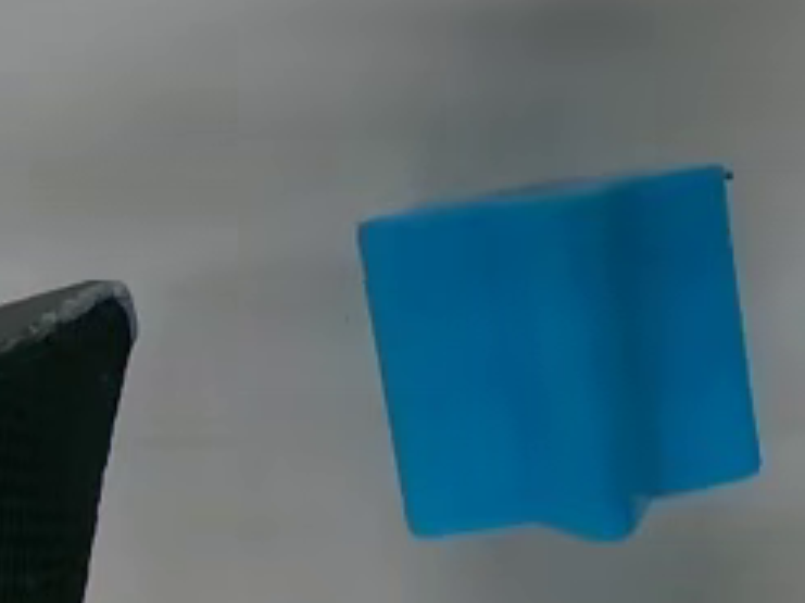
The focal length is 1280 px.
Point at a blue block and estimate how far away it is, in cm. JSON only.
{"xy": [558, 324], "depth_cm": 10.5}
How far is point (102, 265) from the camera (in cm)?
12.4
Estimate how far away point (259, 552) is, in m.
0.123
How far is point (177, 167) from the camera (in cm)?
12.5
